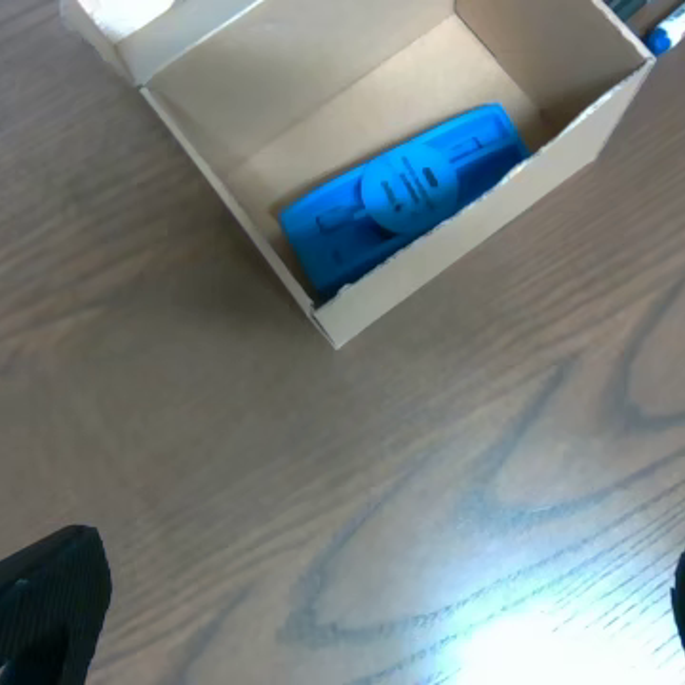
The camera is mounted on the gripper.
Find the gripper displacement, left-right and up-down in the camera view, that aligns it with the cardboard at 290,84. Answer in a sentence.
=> That's 54 mm to the left and 51 mm up.
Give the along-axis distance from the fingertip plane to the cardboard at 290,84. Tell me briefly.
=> Around 306 mm to go.
